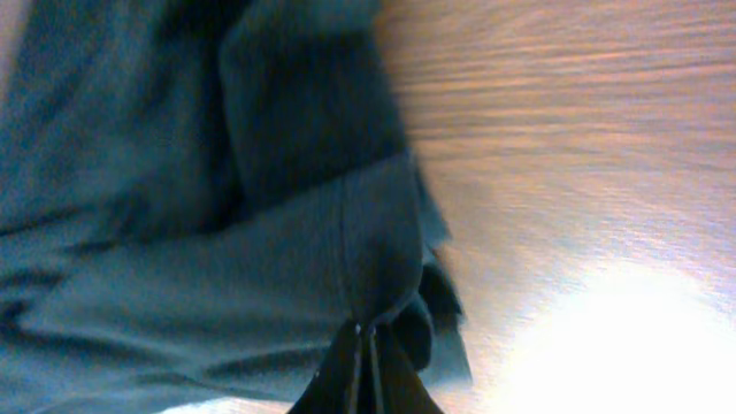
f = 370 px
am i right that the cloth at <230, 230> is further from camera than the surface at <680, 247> yes
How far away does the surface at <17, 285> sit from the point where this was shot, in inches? 8.4 inches
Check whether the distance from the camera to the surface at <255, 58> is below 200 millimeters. yes
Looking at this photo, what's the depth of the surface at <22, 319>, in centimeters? 21.4 centimeters
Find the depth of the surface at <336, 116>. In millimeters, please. 149 millimeters
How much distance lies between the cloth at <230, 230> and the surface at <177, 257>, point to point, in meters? 0.032 meters
